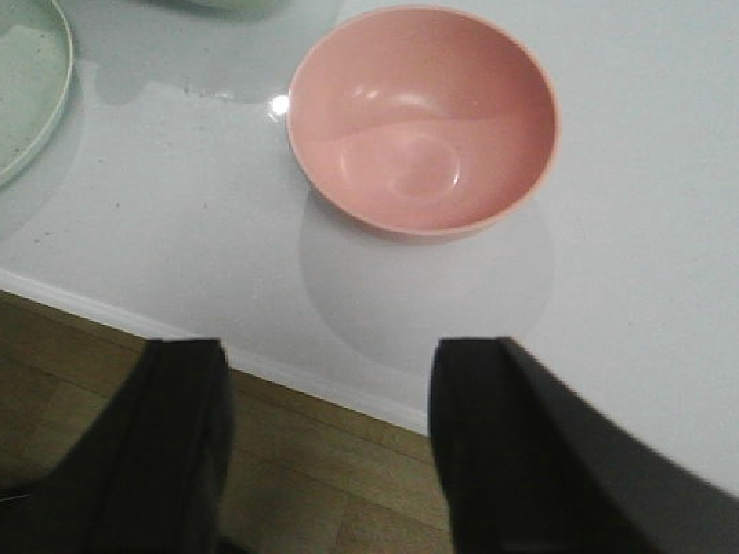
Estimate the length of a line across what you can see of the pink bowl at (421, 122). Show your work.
True span ≈ 13.1 cm
Opposite edges: (288, 122), (558, 122)
Span in pixels = 558 − 288 = 270 px
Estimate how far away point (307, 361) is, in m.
0.341
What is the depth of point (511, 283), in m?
0.357
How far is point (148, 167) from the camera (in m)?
0.389
